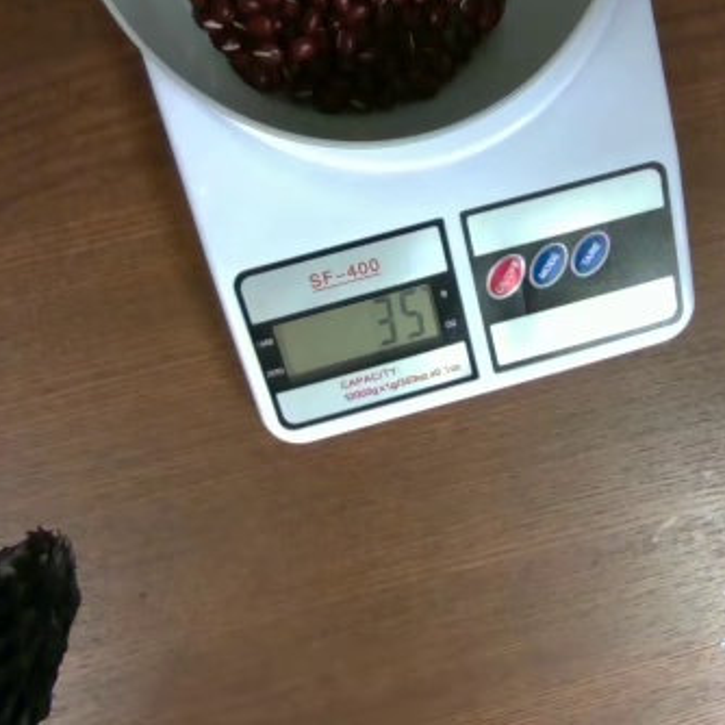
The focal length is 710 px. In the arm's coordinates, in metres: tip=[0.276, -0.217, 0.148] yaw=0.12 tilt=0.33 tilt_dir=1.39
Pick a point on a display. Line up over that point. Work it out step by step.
Display: at (380, 324)
Going straight down, the gripper lands at: (372, 377)
Offset right in the image ≈ 0.003 m
Offset up in the image ≈ 0.018 m
Image right, in the arm's axes = (cos(yaw), sin(yaw)) = (cos(0.12), sin(0.12)) = (0.993, 0.120)
Image up, in the arm's axes = (-sin(yaw), cos(yaw)) = (-0.120, 0.993)
Move = offset right × image right + offset up × image up = 0.003 × (0.993, 0.120) + 0.018 × (-0.120, 0.993) = (0.001, 0.018) m
New position = tip + move = (0.276, -0.217) + (0.001, 0.018) = (0.277, -0.199) m
Length of the move = √(0.001² + 0.018²) = 0.018 m
Lined up before the move (within 0.02 m)? 0.018 < 0.02, so yes
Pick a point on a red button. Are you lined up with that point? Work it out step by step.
Red button: at (511, 270)
Going straight down, the gripper lands at: (372, 377)
Offset right in the image ≈ 0.045 m
Offset up in the image ≈ 0.036 m
Image right, in the arm's axes = (cos(yaw), sin(yaw)) = (cos(0.12), sin(0.12)) = (0.993, 0.120)
Image up, in the arm's axes = (-sin(yaw), cos(yaw)) = (-0.120, 0.993)
Move = offset right × image right + offset up × image up = 0.045 × (0.993, 0.120) + 0.036 × (-0.120, 0.993) = (0.040, 0.041) m
New position = tip + move = (0.276, -0.217) + (0.040, 0.041) = (0.316, -0.176) m
Length of the move = √(0.040² + 0.041²) = 0.057 m
Lined up (within 0.02 m)? 0.057 ≥ 0.02, so no
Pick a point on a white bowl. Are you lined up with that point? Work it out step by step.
White bowl: at (530, 55)
Going straight down, the gripper lands at: (372, 377)
Offset right in the image ≈ 0.036 m
Offset up in the image ≈ 0.089 m
Image right, in the arm's axes = (cos(yaw), sin(yaw)) = (cos(0.12), sin(0.12)) = (0.993, 0.120)
Image up, in the arm's axes = (-sin(yaw), cos(yaw)) = (-0.120, 0.993)
Move = offset right × image right + offset up × image up = 0.036 × (0.993, 0.120) + 0.089 × (-0.120, 0.993) = (0.025, 0.093) m
New position = tip + move = (0.276, -0.217) + (0.025, 0.093) = (0.301, -0.124) m
Length of the move = √(0.025² + 0.093²) = 0.096 m
Lined up (within 0.02 m)? 0.096 ≥ 0.02, so no
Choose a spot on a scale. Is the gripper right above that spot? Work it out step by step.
Scale: at (452, 265)
Going straight down, the gripper lands at: (372, 377)
Offset right in the image ≈ 0.026 m
Offset up in the image ≈ 0.037 m
Image right, in the arm's axes = (cos(yaw), sin(yaw)) = (cos(0.12), sin(0.12)) = (0.993, 0.120)
Image up, in the arm's axes = (-sin(yaw), cos(yaw)) = (-0.120, 0.993)
Move = offset right × image right + offset up × image up = 0.026 × (0.993, 0.120) + 0.037 × (-0.120, 0.993) = (0.021, 0.040) m
New position = tip + move = (0.276, -0.217) + (0.021, 0.040) = (0.297, -0.177) m
Length of the move = √(0.021² + 0.040²) = 0.045 m
Lined up (within 0.02 m)? 0.045 ≥ 0.02, so no
